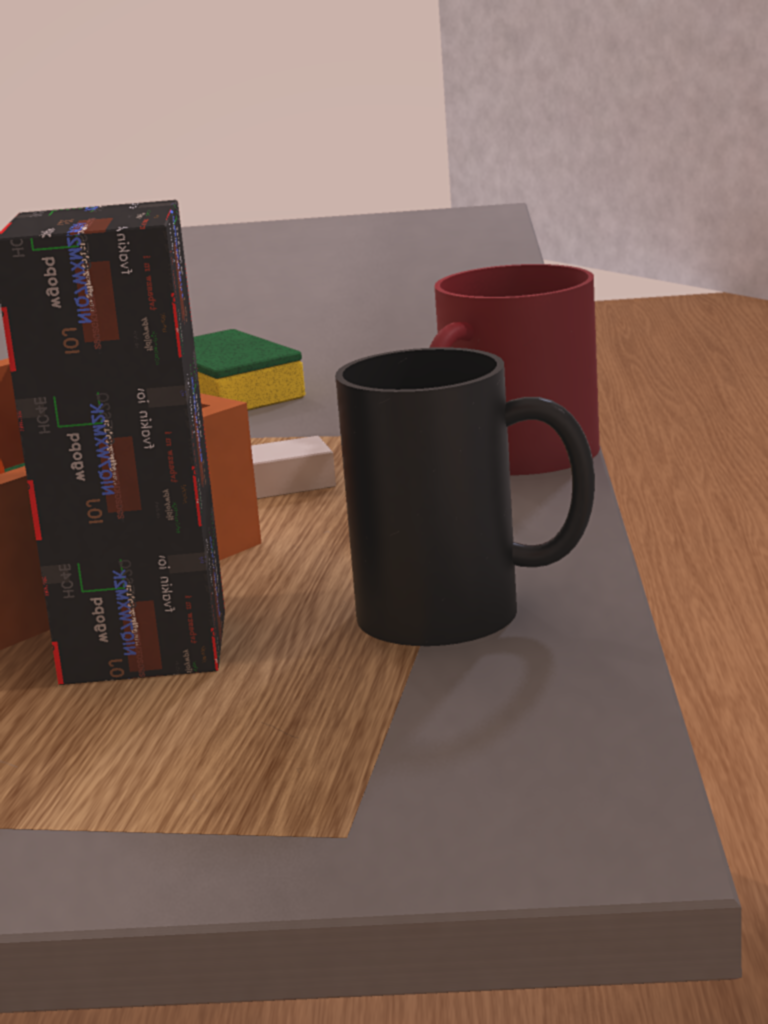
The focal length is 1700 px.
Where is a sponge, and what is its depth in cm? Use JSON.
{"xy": [248, 369], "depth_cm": 110.1}
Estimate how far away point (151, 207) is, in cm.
70.5
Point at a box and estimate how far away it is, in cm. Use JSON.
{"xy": [113, 439], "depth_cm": 68.6}
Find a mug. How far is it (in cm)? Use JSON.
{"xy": [442, 493], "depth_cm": 70.8}
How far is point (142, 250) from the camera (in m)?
0.662
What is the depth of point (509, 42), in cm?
589.7
